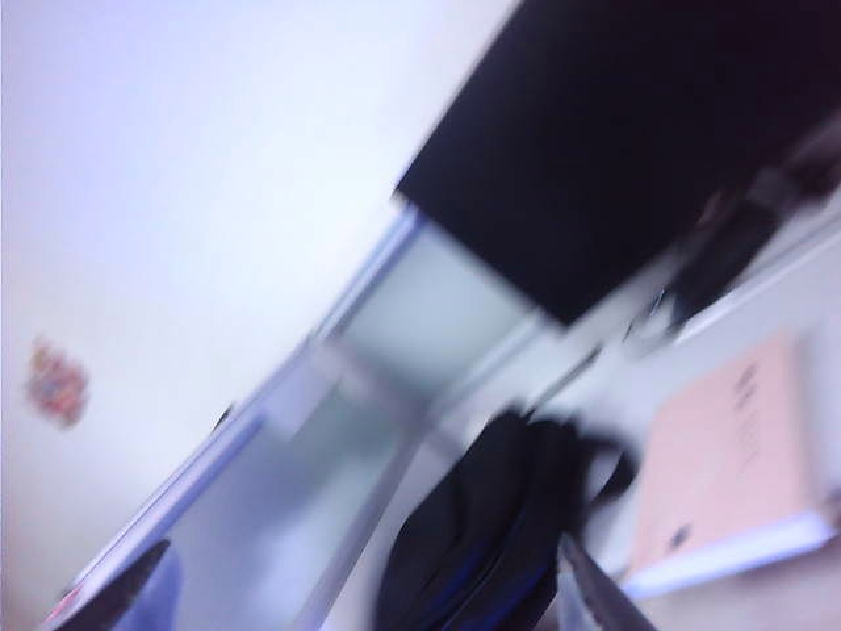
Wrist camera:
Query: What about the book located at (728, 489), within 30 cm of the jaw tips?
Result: No
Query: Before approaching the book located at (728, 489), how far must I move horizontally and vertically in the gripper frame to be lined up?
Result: 22.5 cm to the right / 26.0 cm down
